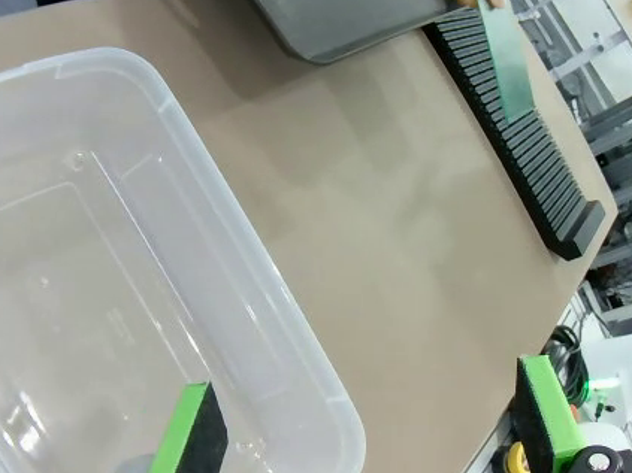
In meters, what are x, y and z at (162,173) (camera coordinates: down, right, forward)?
(-0.044, -0.109, 0.371)

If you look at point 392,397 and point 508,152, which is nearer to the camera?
point 392,397

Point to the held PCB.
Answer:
(508, 57)

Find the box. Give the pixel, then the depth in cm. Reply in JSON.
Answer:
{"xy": [91, 297], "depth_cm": 36.9}

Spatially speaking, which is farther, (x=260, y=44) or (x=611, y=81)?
(x=611, y=81)

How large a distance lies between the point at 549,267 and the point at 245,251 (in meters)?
0.586

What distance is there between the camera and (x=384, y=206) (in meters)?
0.592

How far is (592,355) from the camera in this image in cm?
96.6

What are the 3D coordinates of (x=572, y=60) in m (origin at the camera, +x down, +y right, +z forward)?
(-0.790, 1.157, 2.164)

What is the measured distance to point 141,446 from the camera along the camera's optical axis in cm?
35.5

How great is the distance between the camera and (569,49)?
344.3cm

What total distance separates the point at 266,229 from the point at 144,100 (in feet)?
0.586

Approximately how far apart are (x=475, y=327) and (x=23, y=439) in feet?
1.635

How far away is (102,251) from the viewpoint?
385 mm

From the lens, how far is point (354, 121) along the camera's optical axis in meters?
0.607

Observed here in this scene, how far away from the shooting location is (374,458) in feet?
1.558

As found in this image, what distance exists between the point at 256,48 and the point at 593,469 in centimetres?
53.8

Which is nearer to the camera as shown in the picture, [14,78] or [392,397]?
[14,78]

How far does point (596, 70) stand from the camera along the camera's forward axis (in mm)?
3472
